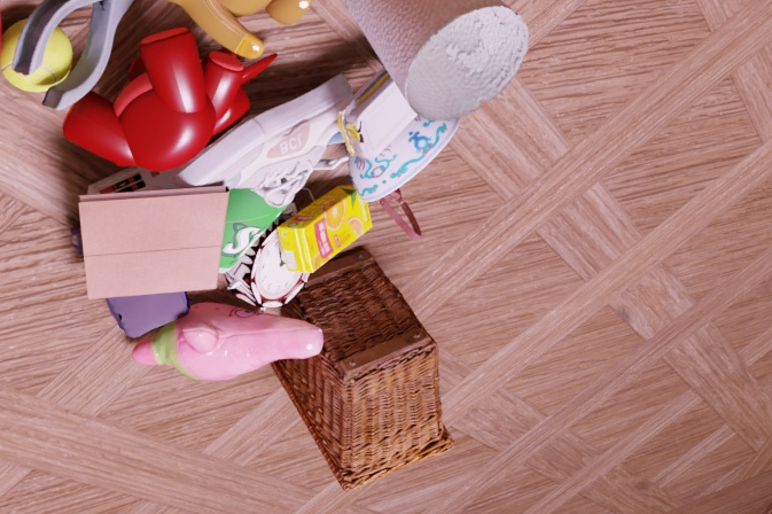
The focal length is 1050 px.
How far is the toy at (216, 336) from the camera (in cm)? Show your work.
Opposite edges: (132, 355), (323, 340)
Real size across the line of sight ~ 23.5 cm
Apparent size = sqrt((323 - 132)**2 + (355 - 340)**2) = 192 px
Depth = focal length * real size / apparent size = 1050 * 23.5 / 192 = 128.5 cm
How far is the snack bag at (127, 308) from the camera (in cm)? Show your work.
Opposite edges: (72, 235), (189, 309)
Real size across the line of sight ~ 15.6 cm
Apparent size = sqrt((189 - 72)**2 + (309 - 235)**2) = 138 px
Depth = focal length * real size / apparent size = 1050 * 15.6 / 138 = 118.7 cm
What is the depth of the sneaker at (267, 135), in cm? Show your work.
Opposite edges: (184, 183), (345, 76)
Real size across the line of sight ~ 19.8 cm
Apparent size = sqrt((345 - 184)**2 + (183 - 76)**2) = 193 px
Depth = focal length * real size / apparent size = 1050 * 19.8 / 193 = 107.7 cm
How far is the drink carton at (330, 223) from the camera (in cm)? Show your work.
Opposite edges: (282, 261), (366, 202)
Real size across the line of sight ~ 12.0 cm
Apparent size = sqrt((366 - 282)**2 + (261 - 202)**2) = 103 px
Depth = focal length * real size / apparent size = 1050 * 12.0 / 103 = 122.3 cm
